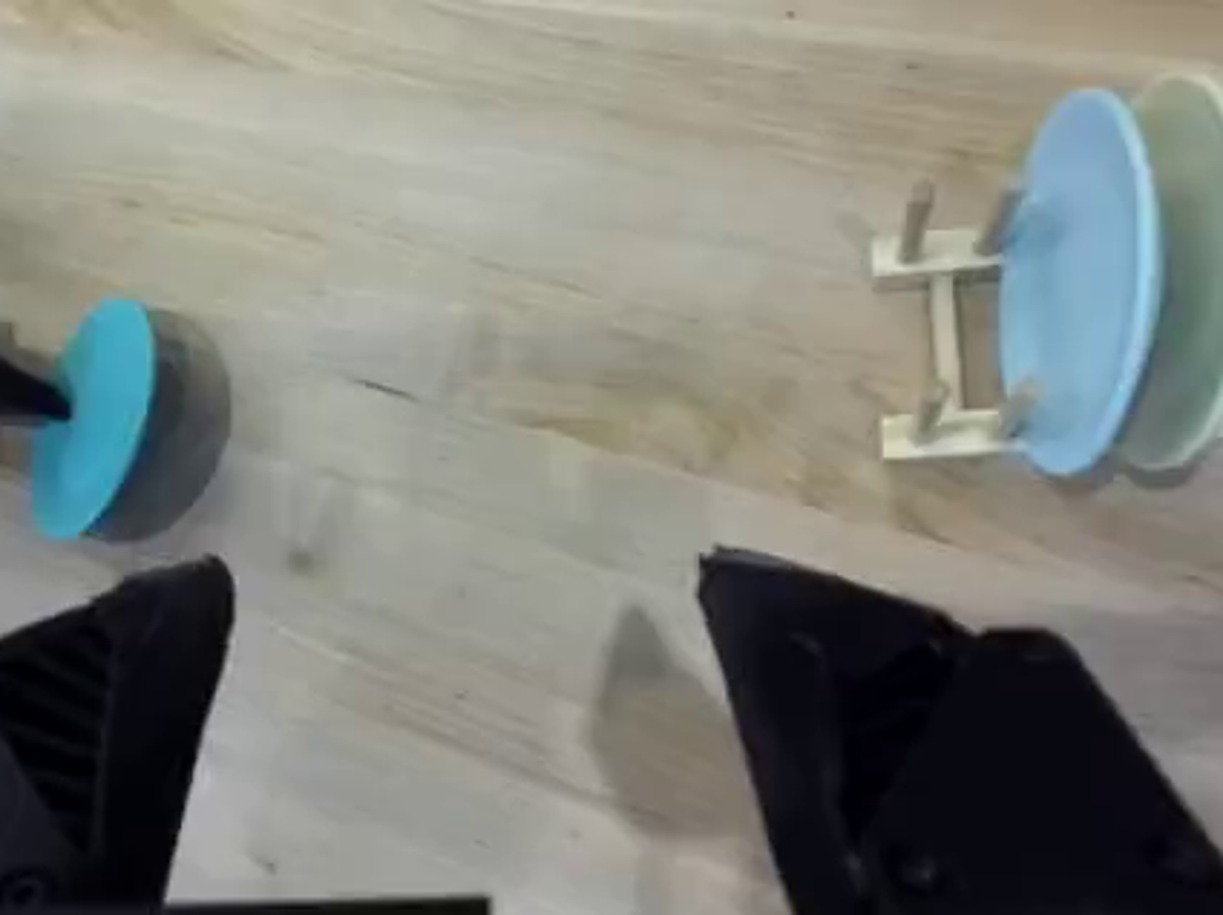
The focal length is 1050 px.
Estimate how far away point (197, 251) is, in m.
0.510
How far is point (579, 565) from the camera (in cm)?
42.4
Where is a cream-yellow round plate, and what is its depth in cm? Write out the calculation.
Pixel: (1204, 156)
Endpoints: (1188, 461), (1204, 75)
Size in the image = sqrt((1204 - 1188)**2 + (461 - 75)**2) = 386 px
True size ~ 10.3 cm
Depth = focal length * true size / size in the image = 1050 * 10.3 / 386 = 28.0 cm
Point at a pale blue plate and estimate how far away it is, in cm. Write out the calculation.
Pixel: (1083, 257)
Endpoints: (1062, 474), (1100, 91)
Size in the image = sqrt((1100 - 1062)**2 + (474 - 91)**2) = 385 px
True size ~ 10.9 cm
Depth = focal length * true size / size in the image = 1050 * 10.9 / 385 = 29.7 cm
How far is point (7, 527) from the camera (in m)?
0.523
